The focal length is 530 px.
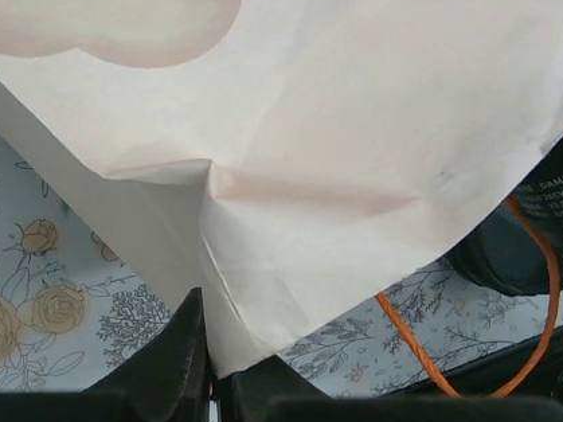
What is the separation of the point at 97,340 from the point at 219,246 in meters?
0.204

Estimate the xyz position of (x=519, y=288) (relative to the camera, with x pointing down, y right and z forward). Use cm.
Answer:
(5.2, 15.6, 36.4)

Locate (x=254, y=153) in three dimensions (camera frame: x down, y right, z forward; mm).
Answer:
(-13, -6, 123)

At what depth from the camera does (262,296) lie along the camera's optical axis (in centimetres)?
10.1

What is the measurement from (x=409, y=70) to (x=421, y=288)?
256 mm

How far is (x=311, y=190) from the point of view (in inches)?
4.72

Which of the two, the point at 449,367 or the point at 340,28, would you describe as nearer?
the point at 340,28

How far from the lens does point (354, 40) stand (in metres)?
0.144

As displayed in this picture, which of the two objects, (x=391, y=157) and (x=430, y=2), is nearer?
(x=391, y=157)

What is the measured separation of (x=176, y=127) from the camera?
124 mm

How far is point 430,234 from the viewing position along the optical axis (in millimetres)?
122

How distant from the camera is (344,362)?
34.8 centimetres

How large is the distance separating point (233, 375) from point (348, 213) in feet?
0.147

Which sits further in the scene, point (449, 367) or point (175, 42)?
point (449, 367)

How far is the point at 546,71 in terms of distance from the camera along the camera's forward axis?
0.482 feet

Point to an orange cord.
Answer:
(554,296)

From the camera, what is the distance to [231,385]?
8.1 cm

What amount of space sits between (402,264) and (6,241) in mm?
214
